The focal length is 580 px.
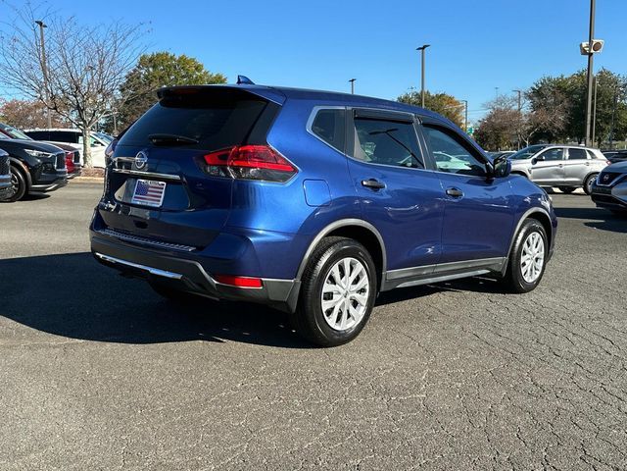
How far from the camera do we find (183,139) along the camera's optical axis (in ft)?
12.9

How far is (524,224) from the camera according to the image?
5.76 meters

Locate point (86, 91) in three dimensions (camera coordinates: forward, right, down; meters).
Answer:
(20.97, -8.18, -5.18)

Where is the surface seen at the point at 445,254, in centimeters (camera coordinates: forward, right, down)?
(490, 111, 16)

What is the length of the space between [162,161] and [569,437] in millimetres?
2949

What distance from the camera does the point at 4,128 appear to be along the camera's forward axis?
13367mm

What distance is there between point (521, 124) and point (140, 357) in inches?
2468

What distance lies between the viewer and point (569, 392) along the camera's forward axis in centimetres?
354

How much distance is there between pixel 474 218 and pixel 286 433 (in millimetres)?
2904

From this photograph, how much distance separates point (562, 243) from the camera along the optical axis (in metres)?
9.05

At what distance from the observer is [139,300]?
523 cm

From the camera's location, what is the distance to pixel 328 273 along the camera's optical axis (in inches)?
157

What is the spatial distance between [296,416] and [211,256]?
44.3 inches

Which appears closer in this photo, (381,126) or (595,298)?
(381,126)

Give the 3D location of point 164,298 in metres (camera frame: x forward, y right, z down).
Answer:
(5.29, -1.36, 0.58)

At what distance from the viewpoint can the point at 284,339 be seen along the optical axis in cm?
435

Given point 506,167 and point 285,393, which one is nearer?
point 285,393

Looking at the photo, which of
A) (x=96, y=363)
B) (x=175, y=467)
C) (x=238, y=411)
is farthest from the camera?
(x=96, y=363)

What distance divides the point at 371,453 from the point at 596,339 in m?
2.59

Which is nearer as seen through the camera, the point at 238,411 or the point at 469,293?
the point at 238,411

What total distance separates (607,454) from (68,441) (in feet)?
8.67

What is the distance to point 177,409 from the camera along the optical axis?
126 inches

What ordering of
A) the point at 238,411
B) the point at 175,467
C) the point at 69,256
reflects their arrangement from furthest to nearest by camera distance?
1. the point at 69,256
2. the point at 238,411
3. the point at 175,467
